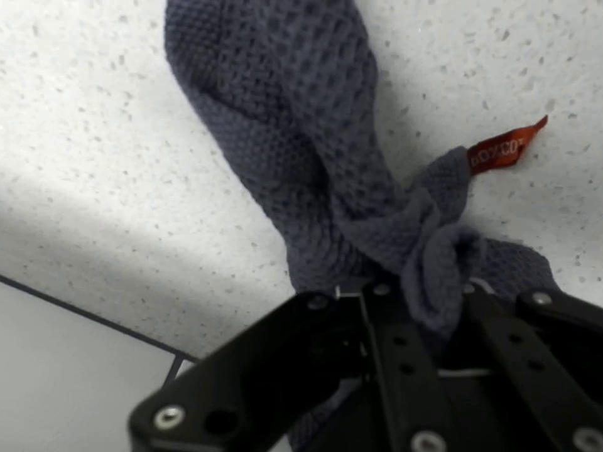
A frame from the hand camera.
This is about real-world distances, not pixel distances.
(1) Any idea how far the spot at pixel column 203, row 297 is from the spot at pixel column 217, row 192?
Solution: 7.4 centimeters
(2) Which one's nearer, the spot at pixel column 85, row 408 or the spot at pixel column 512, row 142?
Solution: the spot at pixel column 512, row 142
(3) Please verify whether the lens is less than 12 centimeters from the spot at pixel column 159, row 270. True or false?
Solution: false
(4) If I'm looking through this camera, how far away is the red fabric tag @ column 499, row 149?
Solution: 17.3 centimeters
